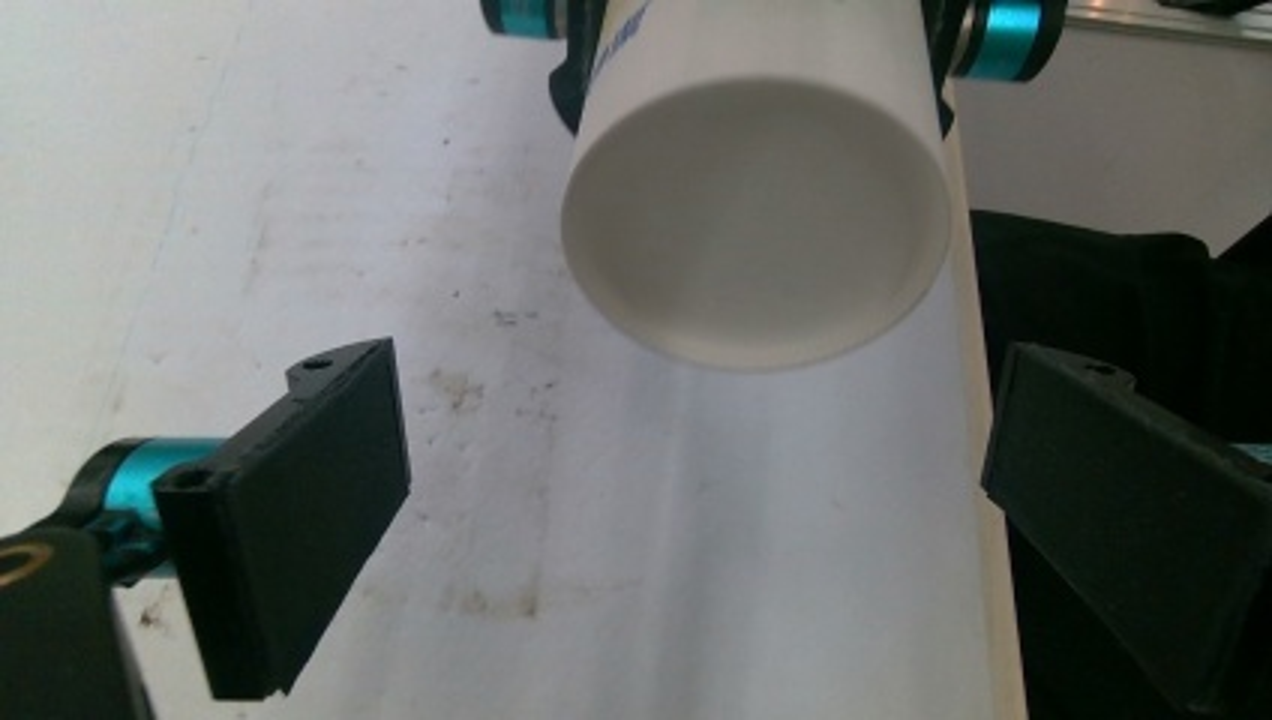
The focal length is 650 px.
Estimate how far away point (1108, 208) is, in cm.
95.6
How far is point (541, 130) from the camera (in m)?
0.265
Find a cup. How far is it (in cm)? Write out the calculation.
Position in the image: (757, 205)
Edges: (568, 184), (946, 184)
Size in the image = 946 - 568 = 378 px
True size ≈ 5.5 cm
Distance = focal length × true size / size in the image = 650 × 5.5 / 378 = 9.5 cm
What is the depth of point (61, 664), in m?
0.050
